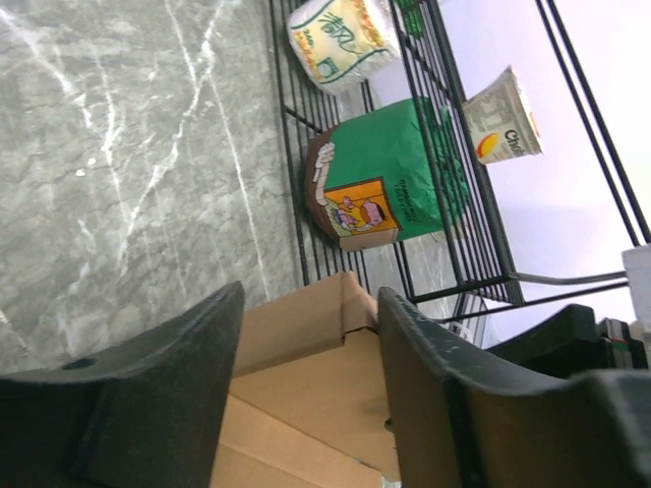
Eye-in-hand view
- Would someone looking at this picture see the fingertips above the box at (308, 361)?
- yes
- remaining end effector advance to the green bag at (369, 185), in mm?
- approx. 162 millimeters
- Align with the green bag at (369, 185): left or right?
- right
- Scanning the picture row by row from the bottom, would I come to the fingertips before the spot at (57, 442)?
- no
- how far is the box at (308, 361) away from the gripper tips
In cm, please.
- approx. 3.1 centimeters
